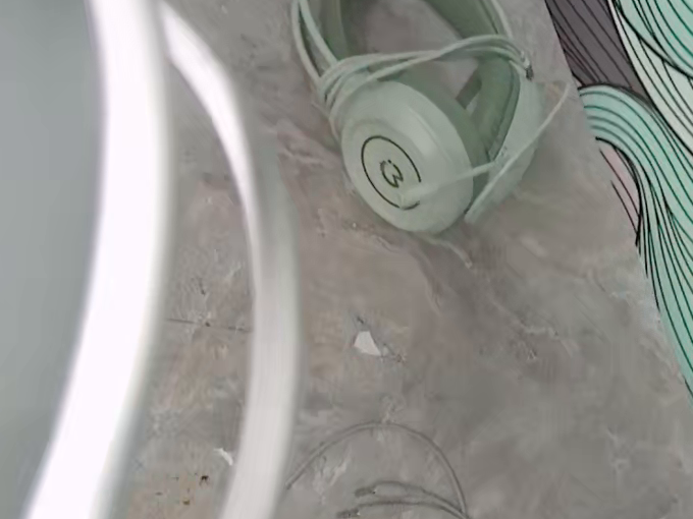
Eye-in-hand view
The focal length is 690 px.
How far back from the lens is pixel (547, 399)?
Somewhere near 0.550 m.

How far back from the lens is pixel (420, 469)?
Somewhere near 0.487 m.

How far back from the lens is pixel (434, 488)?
Somewhere near 0.488 m.

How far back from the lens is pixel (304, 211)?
Somewhere near 0.498 m.

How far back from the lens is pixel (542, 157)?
Somewhere near 0.613 m.

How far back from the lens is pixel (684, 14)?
Somewhere near 0.568 m.

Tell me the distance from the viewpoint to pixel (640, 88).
Depth: 0.622 m.

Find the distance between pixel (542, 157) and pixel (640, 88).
I get 0.122 m.

